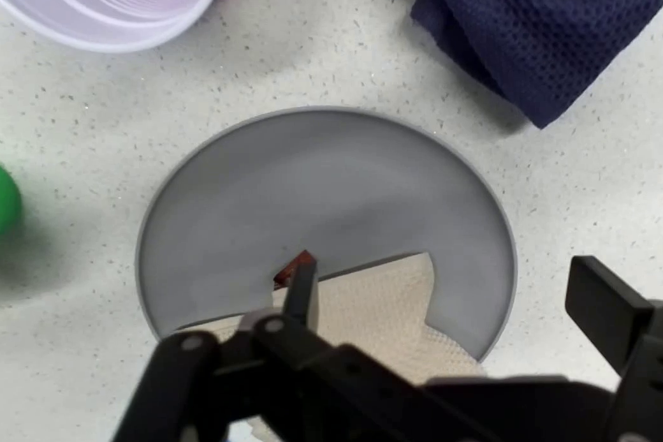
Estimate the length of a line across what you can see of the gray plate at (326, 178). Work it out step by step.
Physical size ≈ 24.2 cm
Edges: (144, 216), (511, 240)
Size in the image = √((511 - 144)² + (240 - 216)²) = 368 px
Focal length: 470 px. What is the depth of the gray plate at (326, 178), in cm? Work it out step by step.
Distance = focal length · physical size / size in the image = 470 · 24.2 / 368 = 30.9 cm
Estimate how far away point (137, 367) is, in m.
0.376
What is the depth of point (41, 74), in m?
0.275
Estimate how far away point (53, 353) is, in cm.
36.8
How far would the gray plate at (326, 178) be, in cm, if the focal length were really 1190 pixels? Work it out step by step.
Distance = focal length · physical size / size in the image = 1190 · 24.2 / 368 = 78.3 cm
